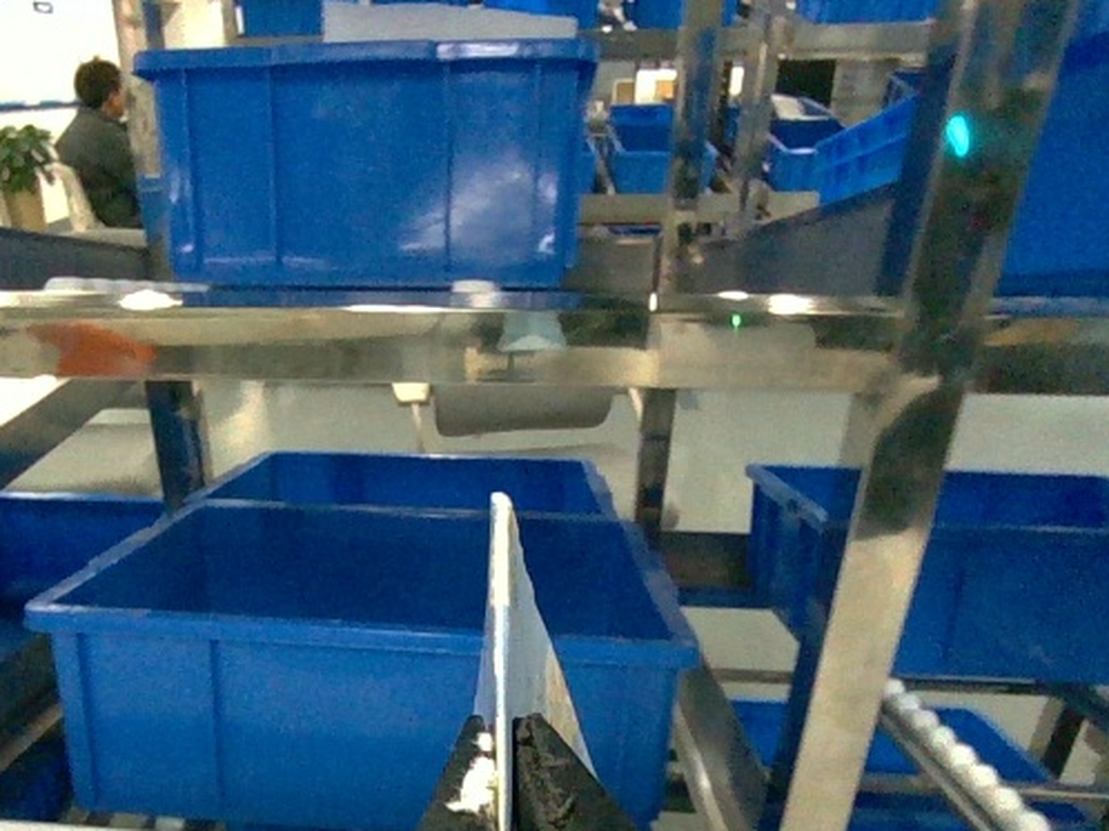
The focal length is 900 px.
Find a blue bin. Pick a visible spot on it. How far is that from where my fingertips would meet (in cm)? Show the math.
Where the fingertips would meet: at (504, 749), depth ≈ 10.0 cm
Blue bin: at (370, 161), depth ≈ 67.4 cm
Ahead = object depth - fingertip depth = 67.4 - 10.0 = 57.4 cm
Right of the fingertips ≈ -5.1 cm
Down from the fingertips ≈ -31.2 cm
Distance = √(ahead² + right² + down²) = √(57.4² + (-5.1)² + (-31.2)²) = 65.5 cm
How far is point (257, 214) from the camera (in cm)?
69.8
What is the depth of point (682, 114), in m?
1.044
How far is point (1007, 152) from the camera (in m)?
0.366
